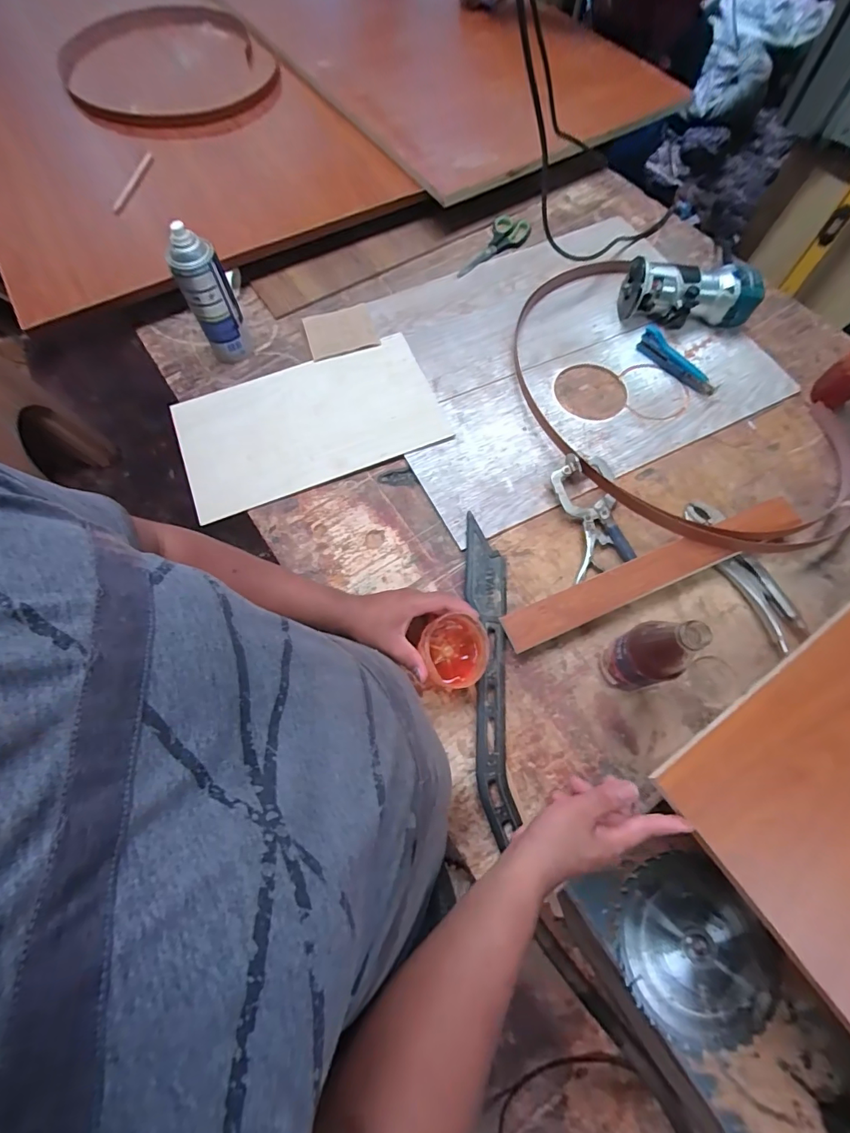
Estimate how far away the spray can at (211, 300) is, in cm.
67.7
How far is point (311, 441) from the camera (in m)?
0.688
